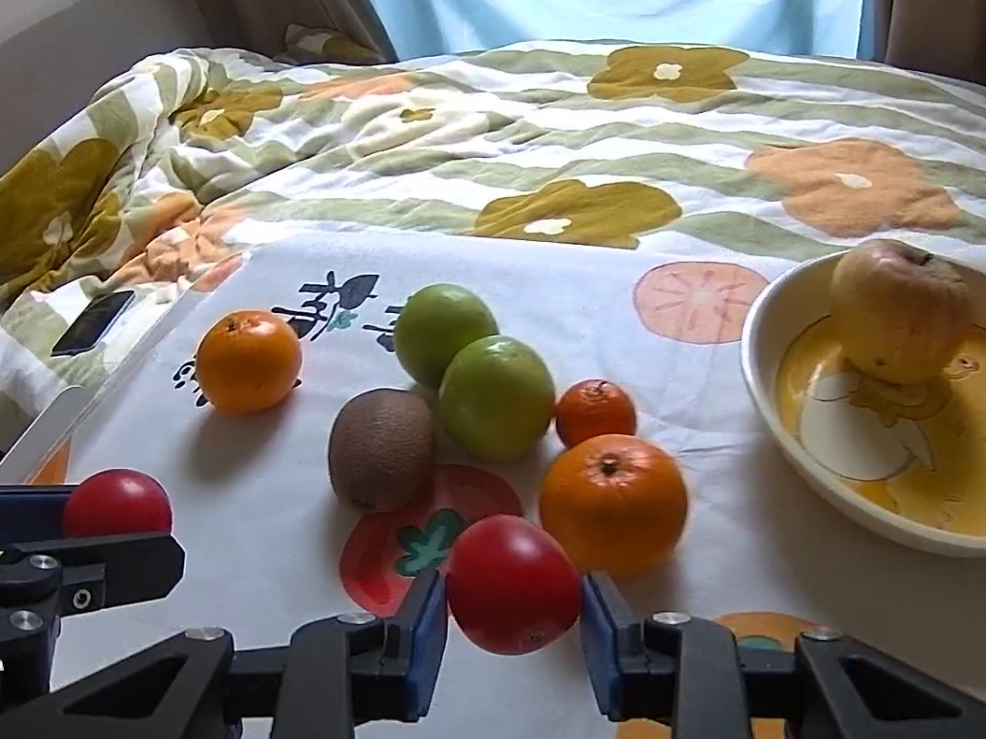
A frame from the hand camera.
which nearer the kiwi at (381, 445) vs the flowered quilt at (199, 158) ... kiwi
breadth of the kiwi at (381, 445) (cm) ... 4.8
